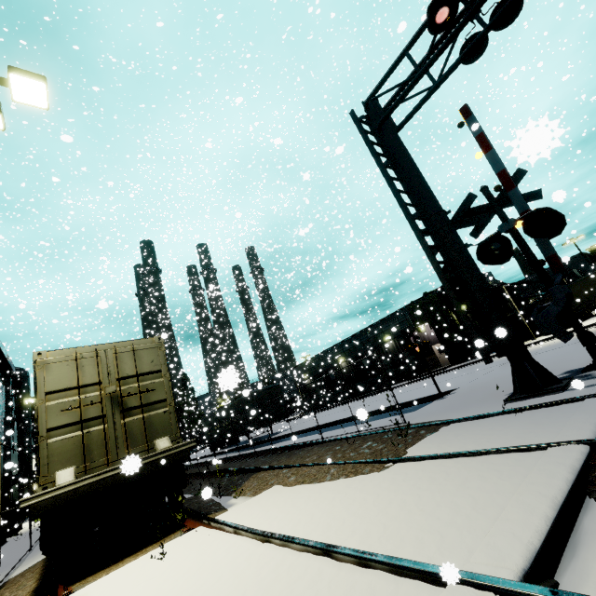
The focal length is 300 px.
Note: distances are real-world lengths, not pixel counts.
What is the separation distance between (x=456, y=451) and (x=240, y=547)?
3.28 m

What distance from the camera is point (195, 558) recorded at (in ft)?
12.8

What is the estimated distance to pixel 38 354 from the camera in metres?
6.28

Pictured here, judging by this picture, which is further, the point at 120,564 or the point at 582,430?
the point at 120,564

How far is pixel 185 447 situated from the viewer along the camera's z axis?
255 inches

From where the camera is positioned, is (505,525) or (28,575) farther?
(28,575)

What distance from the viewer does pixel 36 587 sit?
17.7ft

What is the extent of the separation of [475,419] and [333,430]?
12083mm

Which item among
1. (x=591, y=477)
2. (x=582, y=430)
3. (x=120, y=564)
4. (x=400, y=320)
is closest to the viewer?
(x=591, y=477)

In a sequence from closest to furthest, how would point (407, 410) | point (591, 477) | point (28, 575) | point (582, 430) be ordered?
point (591, 477) < point (582, 430) < point (28, 575) < point (407, 410)

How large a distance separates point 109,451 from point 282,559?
4854 mm

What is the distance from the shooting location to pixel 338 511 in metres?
3.75

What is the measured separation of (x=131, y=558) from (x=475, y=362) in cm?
2840

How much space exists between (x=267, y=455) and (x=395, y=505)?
31.8 ft

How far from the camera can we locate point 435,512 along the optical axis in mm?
2883

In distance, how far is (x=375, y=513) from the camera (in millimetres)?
3332

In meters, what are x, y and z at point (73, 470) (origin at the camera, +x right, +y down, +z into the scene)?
(-4.20, 3.23, 5.57)

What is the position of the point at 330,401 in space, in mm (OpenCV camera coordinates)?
(4990, 16126, 46281)

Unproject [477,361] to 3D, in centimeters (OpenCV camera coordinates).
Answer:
(1592, 567, 2647)

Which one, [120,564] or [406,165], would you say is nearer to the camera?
[120,564]

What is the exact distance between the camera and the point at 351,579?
7.64ft

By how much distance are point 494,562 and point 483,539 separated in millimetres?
304

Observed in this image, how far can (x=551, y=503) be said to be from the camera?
2.33m
